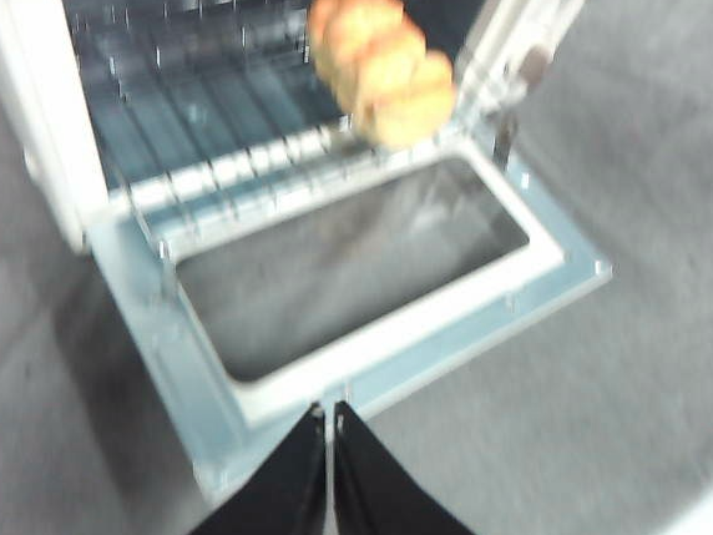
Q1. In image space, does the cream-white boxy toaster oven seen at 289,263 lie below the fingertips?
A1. no

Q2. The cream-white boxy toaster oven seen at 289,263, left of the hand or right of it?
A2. left

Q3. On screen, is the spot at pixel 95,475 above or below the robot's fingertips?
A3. below

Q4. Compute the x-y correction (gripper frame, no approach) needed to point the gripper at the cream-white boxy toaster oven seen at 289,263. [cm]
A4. 2.8 centimetres to the left, 4.9 centimetres down

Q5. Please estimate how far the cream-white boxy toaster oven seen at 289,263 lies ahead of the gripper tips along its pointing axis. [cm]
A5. 24.7 centimetres

